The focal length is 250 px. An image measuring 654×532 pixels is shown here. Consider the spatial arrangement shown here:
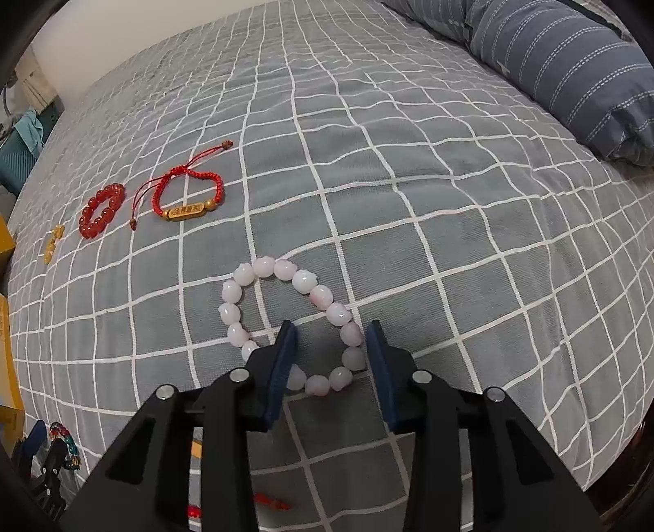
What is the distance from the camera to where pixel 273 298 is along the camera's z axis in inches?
5.02

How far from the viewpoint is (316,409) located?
0.106m

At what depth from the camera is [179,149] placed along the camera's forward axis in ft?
0.639

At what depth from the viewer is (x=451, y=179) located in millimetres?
157

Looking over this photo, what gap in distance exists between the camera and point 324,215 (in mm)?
146

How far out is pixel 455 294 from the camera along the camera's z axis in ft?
0.410

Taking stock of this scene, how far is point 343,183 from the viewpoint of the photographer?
15.6 cm

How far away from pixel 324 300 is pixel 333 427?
0.206 feet

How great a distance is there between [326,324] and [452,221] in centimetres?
9.7

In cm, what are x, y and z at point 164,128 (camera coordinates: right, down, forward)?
(-21.6, -17.5, 23.0)

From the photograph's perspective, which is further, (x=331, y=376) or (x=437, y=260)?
(x=437, y=260)

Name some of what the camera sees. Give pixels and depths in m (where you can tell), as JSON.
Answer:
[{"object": "pink bead bracelet", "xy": [321, 297]}, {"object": "gold bar", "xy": [187, 212], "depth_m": 0.146}]

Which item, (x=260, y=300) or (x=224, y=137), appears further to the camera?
(x=224, y=137)

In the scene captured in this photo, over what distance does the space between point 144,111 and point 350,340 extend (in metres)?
0.489

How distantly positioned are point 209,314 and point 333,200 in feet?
0.324

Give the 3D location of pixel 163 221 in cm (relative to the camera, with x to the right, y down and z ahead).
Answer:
(-12.4, -3.3, 15.0)

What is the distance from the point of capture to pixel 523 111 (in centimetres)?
20.1

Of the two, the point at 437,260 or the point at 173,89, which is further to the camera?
the point at 173,89
